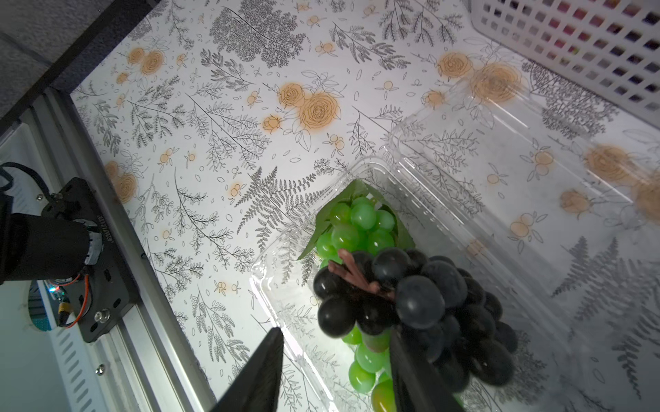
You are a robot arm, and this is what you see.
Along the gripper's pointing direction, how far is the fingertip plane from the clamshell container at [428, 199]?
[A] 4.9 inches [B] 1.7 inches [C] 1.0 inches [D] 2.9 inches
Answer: A
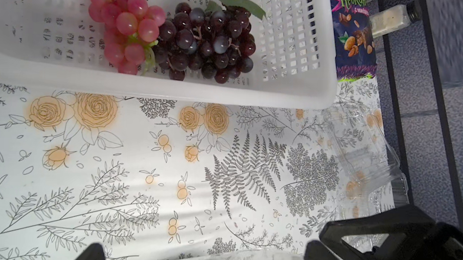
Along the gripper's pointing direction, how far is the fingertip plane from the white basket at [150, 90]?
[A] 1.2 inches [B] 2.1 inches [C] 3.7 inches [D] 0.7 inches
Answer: C
